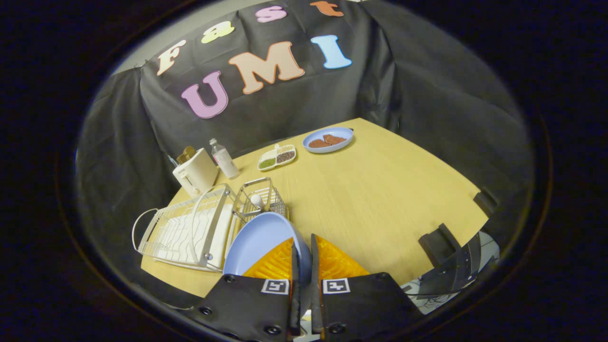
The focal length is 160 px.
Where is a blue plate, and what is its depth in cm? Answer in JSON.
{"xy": [340, 132], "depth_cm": 59.9}
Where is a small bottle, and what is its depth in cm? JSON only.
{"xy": [220, 155], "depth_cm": 52.2}
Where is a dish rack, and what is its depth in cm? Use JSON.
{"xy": [201, 228], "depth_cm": 37.1}
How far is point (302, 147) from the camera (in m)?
0.617
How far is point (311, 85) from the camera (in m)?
0.691
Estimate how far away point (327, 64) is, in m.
0.616
